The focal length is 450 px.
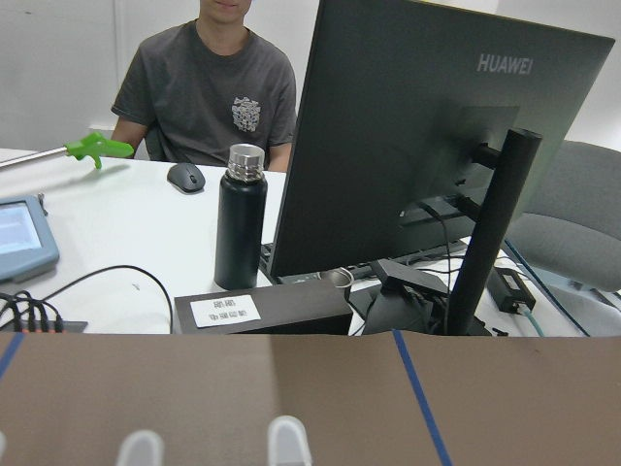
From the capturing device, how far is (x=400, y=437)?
0.411 metres

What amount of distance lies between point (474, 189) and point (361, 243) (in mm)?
196

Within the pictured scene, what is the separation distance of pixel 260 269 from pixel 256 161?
8.62 inches

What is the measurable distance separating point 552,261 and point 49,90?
7.238 ft

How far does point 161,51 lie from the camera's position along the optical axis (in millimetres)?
1207

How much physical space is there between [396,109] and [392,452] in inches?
13.18

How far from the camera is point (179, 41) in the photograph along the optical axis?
1.214 meters

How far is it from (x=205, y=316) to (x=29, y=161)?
0.536 metres

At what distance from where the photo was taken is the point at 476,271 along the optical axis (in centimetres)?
59.5

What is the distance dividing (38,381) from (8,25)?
2.083 metres

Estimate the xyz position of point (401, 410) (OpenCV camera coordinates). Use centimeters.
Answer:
(8.7, 17.4, 43.7)

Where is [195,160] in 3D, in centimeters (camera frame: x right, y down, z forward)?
(-34.2, -20.8, 132.0)

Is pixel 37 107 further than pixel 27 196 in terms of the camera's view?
Yes

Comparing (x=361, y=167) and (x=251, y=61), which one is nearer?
(x=361, y=167)

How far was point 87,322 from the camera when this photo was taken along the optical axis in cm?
60.9

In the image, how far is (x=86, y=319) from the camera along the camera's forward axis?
61.2cm

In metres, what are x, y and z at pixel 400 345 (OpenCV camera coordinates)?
(0.101, 0.129, 0.510)

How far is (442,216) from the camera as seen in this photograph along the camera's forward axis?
2.074 ft

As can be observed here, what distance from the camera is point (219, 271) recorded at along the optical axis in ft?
2.310

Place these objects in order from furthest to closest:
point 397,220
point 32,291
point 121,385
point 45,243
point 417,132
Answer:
point 45,243 → point 32,291 → point 397,220 → point 417,132 → point 121,385

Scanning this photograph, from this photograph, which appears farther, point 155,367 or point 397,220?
point 397,220

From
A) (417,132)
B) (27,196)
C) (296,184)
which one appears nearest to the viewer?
(296,184)

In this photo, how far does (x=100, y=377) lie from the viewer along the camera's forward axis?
16.34 inches
